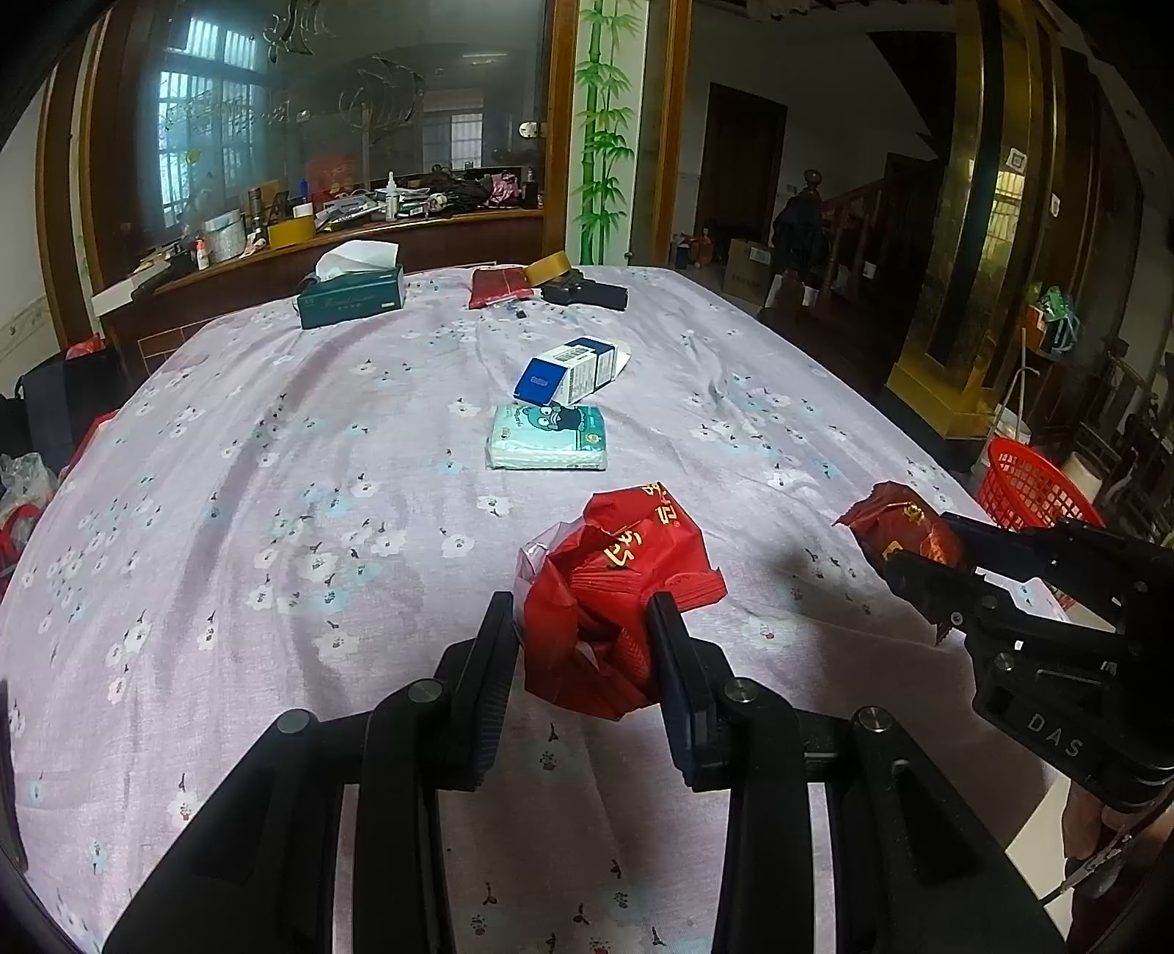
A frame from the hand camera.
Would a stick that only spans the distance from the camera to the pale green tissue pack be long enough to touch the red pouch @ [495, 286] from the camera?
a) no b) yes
a
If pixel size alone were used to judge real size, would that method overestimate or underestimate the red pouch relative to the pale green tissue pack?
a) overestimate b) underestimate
b
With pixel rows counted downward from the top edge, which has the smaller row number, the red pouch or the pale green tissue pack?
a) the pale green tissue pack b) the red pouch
b
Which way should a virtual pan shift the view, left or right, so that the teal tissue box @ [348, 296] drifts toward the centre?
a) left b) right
a
